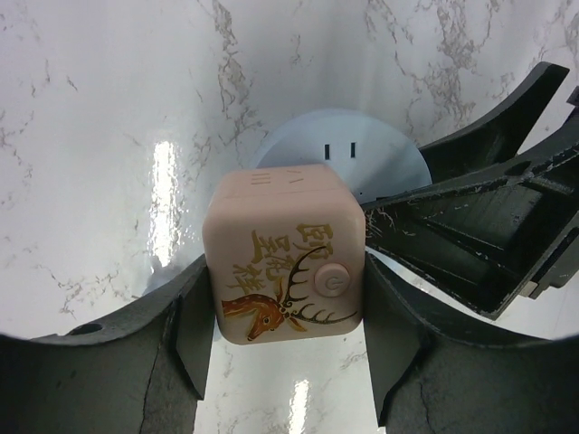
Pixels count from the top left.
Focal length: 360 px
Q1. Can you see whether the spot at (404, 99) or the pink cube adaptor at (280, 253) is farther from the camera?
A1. the spot at (404, 99)

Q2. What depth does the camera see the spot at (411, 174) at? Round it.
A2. 18 cm

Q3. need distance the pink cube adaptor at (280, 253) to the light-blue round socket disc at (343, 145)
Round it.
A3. 7 cm

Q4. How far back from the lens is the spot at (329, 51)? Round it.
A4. 23 cm

